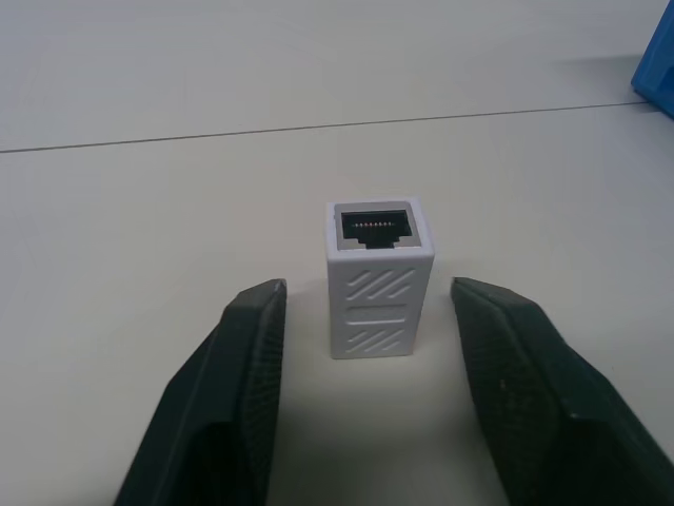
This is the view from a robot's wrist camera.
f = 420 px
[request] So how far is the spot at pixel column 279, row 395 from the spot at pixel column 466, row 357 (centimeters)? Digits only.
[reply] 4.6
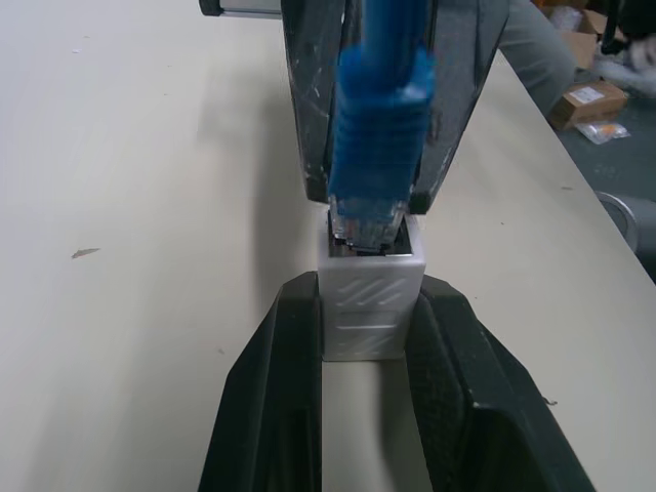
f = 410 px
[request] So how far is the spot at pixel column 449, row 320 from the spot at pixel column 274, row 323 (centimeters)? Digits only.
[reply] 3.1
